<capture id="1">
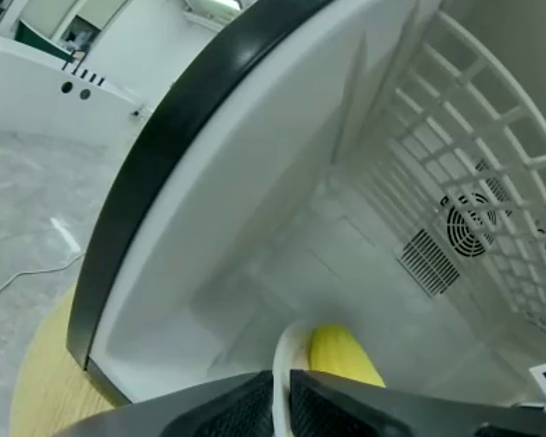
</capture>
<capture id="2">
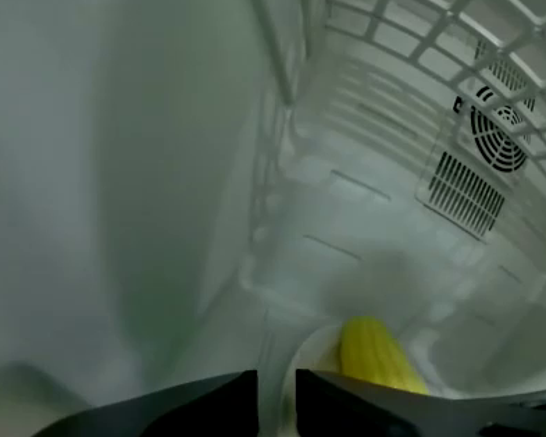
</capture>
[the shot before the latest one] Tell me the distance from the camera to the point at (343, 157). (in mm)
245
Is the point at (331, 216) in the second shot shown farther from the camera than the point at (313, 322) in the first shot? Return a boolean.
false
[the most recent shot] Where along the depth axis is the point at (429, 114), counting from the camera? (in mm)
154
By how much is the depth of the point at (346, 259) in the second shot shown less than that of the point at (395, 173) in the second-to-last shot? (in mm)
54
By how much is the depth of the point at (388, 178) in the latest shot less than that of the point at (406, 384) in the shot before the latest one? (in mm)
47
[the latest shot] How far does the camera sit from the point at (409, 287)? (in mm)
177
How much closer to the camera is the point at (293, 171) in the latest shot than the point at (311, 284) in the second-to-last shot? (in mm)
75
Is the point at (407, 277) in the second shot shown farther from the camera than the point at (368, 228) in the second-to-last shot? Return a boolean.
false
